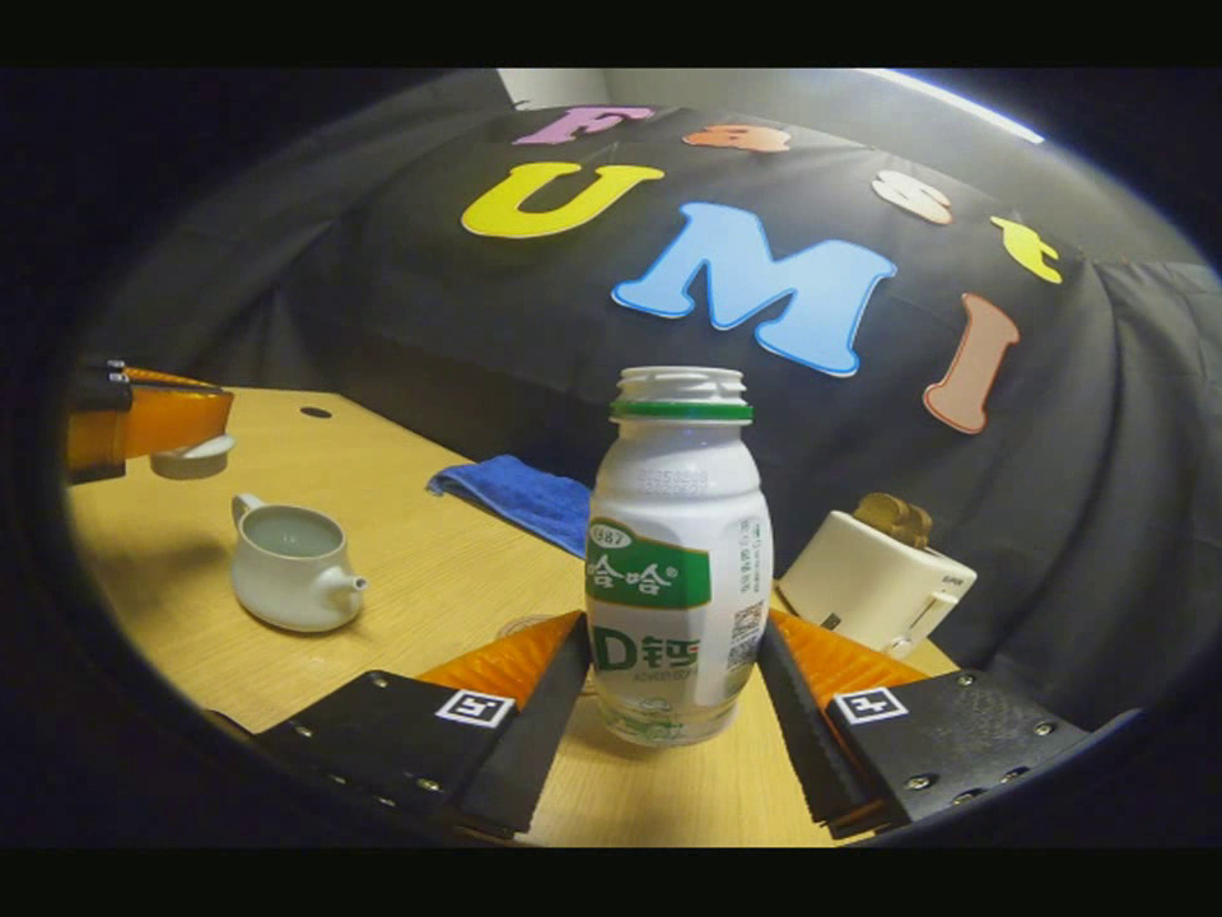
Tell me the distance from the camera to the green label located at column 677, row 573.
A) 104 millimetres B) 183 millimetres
A) 104 millimetres
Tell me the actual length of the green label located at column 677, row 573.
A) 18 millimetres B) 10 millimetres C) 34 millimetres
C) 34 millimetres
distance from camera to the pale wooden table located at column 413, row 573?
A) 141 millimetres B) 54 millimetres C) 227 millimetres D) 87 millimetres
C) 227 millimetres
